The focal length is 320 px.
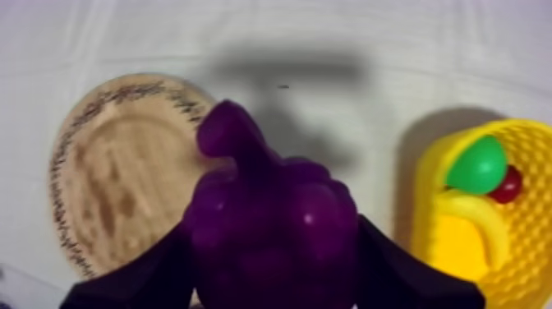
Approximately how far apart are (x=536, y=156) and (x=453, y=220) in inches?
4.87

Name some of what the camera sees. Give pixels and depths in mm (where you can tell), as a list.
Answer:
- board (124,173): 353 mm
- basket (425,205): 247 mm
- pear (476,164): 274 mm
- grapes (275,205)

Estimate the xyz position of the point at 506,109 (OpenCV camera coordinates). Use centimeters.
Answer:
(27.1, -5.7, 32.1)

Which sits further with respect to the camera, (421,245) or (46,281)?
(46,281)

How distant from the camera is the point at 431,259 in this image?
8.93 inches

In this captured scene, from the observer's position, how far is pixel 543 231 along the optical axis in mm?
263

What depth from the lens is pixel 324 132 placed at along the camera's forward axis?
0.336 meters

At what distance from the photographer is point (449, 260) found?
0.333 meters

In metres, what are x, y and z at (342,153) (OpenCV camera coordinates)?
(0.061, -0.003, 0.336)

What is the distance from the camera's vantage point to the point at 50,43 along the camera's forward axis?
352mm

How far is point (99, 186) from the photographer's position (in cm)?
35.7

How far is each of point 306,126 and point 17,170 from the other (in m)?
0.442

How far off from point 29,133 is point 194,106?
28.2 centimetres

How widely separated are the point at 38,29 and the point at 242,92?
1.166 feet

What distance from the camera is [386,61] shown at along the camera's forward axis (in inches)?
12.91

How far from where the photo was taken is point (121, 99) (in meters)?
0.342

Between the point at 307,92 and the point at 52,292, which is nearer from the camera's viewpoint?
the point at 307,92
